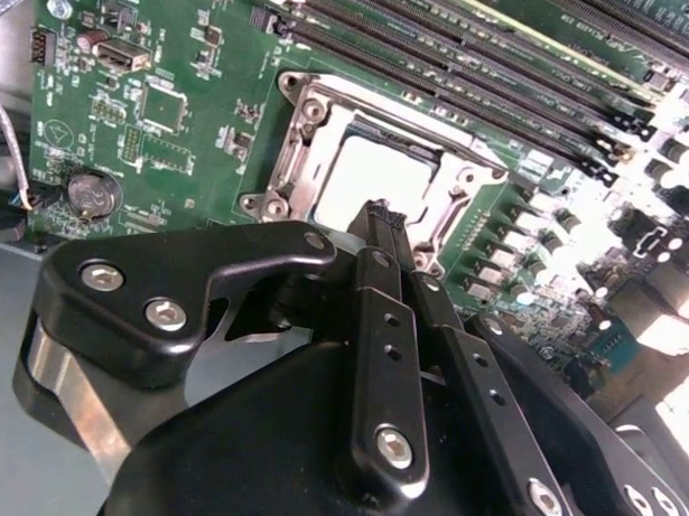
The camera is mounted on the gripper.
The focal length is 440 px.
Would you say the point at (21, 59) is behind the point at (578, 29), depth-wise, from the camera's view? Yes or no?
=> Yes
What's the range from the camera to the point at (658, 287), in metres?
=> 0.207 m
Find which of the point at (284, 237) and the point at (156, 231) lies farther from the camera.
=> The point at (156, 231)
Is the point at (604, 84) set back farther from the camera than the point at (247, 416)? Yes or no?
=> Yes
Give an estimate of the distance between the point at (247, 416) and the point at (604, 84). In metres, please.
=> 0.175 m
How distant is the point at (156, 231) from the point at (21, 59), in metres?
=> 0.088 m
